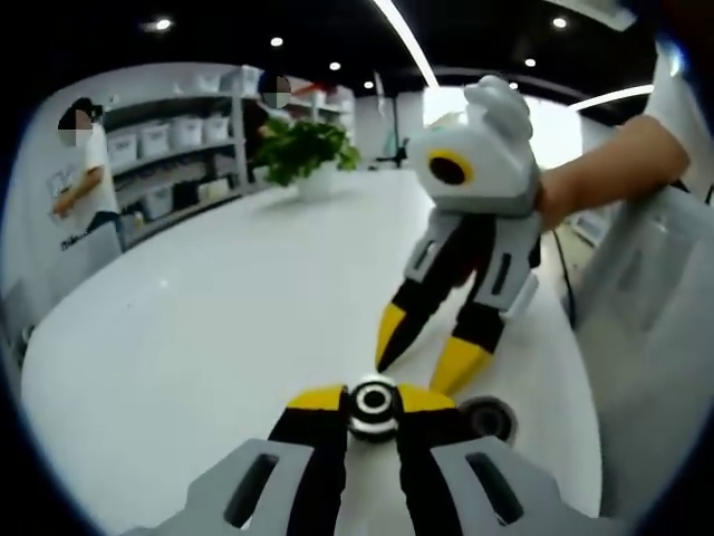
The camera depth at the point at (513, 365) is six inches.
Between the point at (488, 385) and the point at (200, 270), the one that lies farther from the camera is the point at (200, 270).
The range offset of the point at (278, 260) beyond the point at (250, 307) is four inches.
The estimated distance from the point at (376, 329) to the point at (488, 385) is four inches.
Of the two, the point at (194, 104) and the point at (376, 329), the farther is the point at (194, 104).
The direct distance between the point at (194, 104) and the point at (513, 365) works out to one hundred eight inches.
